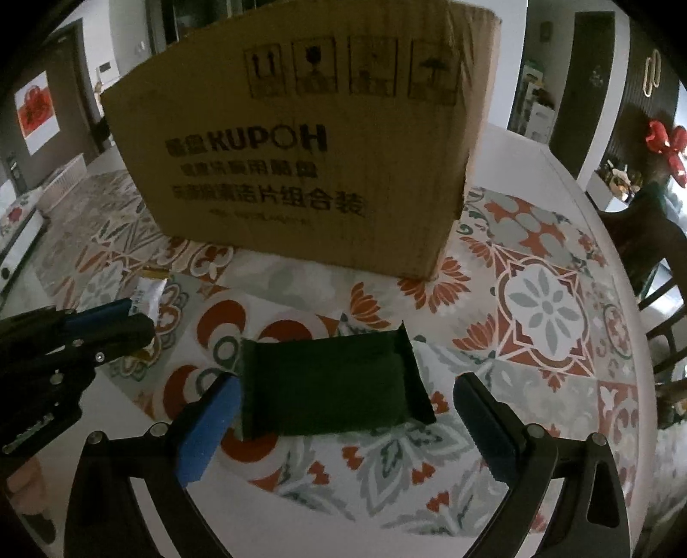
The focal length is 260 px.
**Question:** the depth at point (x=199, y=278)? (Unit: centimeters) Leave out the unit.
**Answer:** 16.8

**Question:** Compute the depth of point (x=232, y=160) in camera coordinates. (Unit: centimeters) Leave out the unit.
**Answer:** 11.3

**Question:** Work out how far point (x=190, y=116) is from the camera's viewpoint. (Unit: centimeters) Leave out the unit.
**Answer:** 9.2

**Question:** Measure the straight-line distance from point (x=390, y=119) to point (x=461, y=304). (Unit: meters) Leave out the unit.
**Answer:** 0.112

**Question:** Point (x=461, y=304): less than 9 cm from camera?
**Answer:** No

